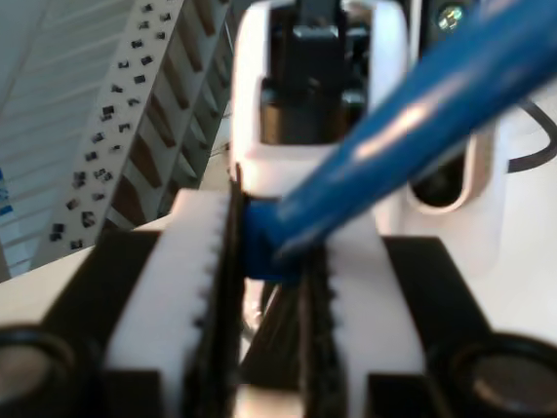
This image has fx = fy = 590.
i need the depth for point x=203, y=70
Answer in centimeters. Around 390.5 centimeters
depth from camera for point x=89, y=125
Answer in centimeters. Around 283.8 centimeters
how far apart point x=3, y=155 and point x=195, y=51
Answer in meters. Around 1.356 meters
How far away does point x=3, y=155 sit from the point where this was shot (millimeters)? Around 2906 millimeters
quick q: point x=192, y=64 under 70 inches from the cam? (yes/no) No
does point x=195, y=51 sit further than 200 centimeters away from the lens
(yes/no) Yes
